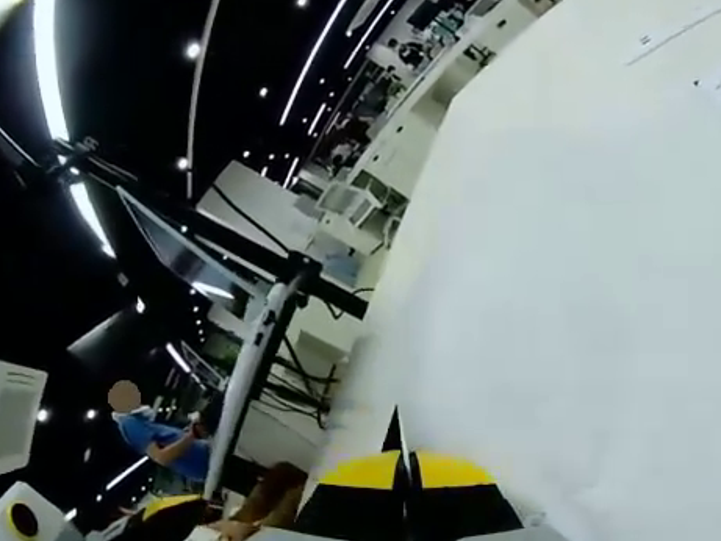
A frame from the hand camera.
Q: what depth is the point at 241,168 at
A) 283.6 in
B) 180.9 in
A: B) 180.9 in
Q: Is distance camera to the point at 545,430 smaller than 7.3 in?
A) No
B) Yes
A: B) Yes
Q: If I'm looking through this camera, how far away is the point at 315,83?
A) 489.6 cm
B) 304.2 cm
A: A) 489.6 cm
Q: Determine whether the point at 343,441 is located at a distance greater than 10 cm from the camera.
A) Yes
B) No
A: A) Yes
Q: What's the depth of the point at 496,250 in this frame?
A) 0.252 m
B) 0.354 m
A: A) 0.252 m
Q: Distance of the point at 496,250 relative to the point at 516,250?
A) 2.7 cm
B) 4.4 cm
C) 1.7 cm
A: A) 2.7 cm
